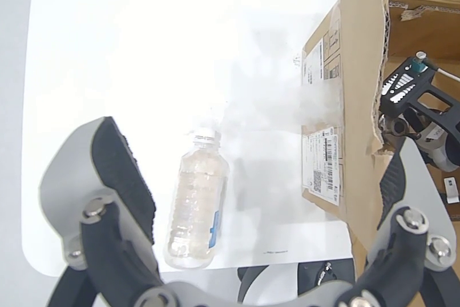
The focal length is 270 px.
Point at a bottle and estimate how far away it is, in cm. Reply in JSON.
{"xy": [194, 221], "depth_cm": 34.6}
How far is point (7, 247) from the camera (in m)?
0.877
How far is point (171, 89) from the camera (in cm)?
41.0
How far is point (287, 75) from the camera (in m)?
0.437
